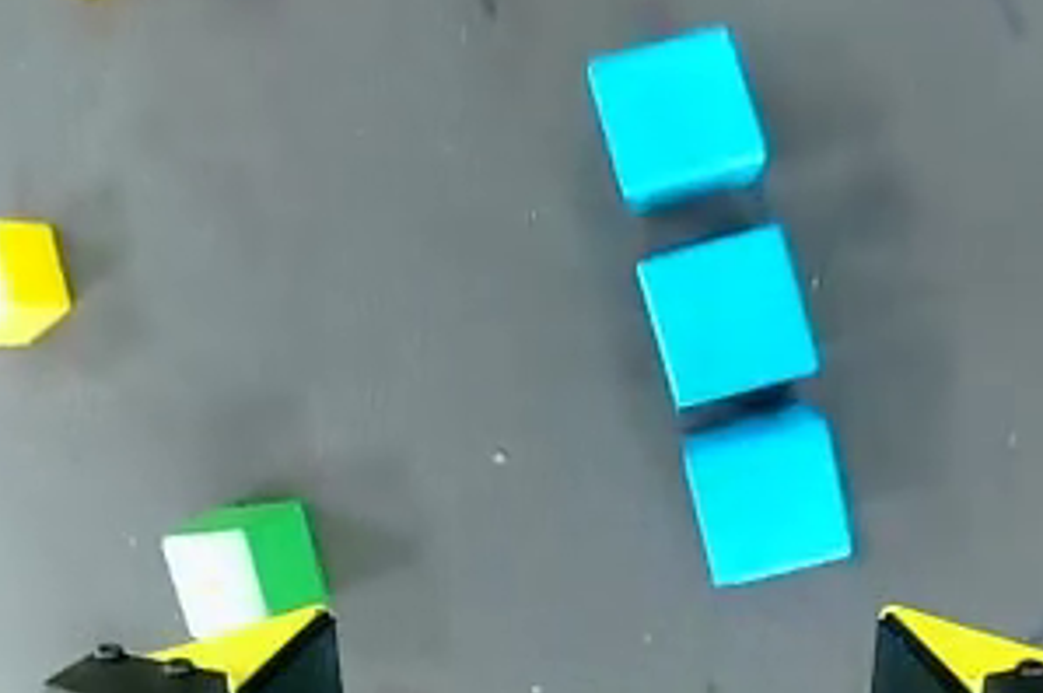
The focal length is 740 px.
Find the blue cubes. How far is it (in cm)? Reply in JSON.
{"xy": [722, 313], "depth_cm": 14.5}
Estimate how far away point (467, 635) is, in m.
0.18
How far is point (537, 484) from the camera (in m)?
0.18
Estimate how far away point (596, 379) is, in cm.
17.7
